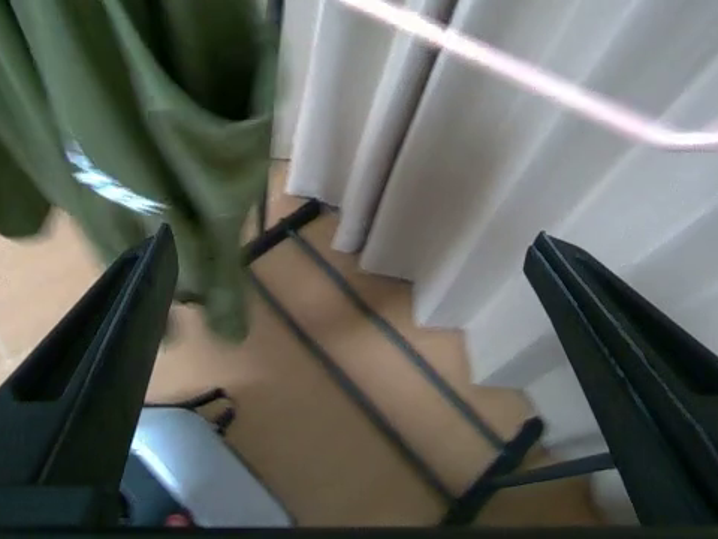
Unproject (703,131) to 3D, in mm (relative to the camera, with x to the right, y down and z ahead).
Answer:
(367, -148, 552)

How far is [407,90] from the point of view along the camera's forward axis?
0.791 metres

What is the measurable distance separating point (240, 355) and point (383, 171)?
0.501 m

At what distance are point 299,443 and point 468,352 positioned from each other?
429 millimetres

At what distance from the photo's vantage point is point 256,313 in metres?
1.111

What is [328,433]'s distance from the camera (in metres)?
1.031

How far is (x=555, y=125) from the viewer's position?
2.233ft

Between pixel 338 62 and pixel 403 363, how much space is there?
0.651 m

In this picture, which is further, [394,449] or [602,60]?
[394,449]

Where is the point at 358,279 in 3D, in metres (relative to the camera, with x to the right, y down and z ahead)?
(-0.004, 0.024, 1.183)

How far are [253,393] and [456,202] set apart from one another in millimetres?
574

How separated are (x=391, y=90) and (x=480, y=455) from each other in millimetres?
765

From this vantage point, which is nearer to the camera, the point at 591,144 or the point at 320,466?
the point at 591,144

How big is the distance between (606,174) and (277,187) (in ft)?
2.662

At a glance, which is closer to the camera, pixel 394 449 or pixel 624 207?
pixel 624 207

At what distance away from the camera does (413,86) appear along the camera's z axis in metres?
0.785

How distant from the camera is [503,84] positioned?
0.667m

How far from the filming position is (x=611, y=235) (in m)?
0.752

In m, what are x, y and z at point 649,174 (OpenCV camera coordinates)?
(0.355, -0.116, 0.629)

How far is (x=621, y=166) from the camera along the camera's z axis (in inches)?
24.68

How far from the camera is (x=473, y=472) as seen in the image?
1050mm
